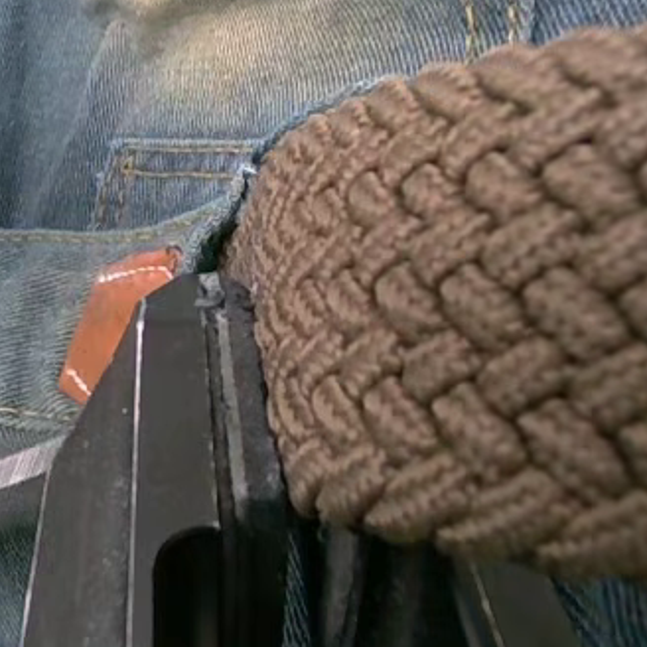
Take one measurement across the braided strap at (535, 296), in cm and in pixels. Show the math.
Actual size ~ 3.9 cm
Endpoints: (535, 50), (535, 565)
Apparent size = 565 - 50 = 515 px
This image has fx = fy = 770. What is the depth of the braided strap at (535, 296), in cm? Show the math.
Depth = focal length * actual size / apparent size = 770 * 3.9 / 515 = 5.8 cm
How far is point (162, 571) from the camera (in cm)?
5.9
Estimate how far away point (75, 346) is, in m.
0.12
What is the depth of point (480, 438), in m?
0.06
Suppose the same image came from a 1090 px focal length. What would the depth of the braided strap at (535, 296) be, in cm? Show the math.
Depth = focal length * actual size / apparent size = 1090 * 3.9 / 515 = 8.3 cm
